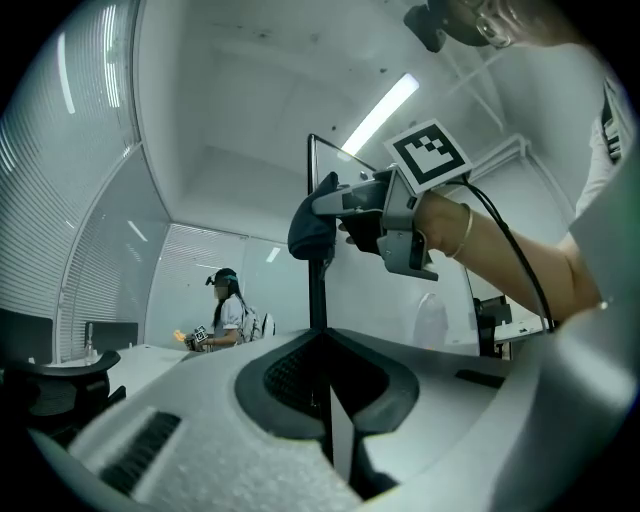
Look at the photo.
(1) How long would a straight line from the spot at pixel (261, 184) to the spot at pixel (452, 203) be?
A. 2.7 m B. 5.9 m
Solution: A.
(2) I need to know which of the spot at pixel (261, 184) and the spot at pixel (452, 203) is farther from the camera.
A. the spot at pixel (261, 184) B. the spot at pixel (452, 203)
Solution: A.
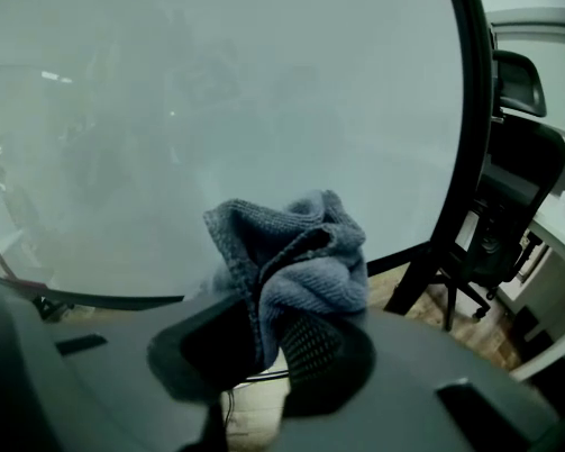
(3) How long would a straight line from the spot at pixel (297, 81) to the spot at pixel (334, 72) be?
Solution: 0.1 m
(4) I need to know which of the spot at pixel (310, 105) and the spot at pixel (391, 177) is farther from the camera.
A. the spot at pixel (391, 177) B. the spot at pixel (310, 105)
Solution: A.
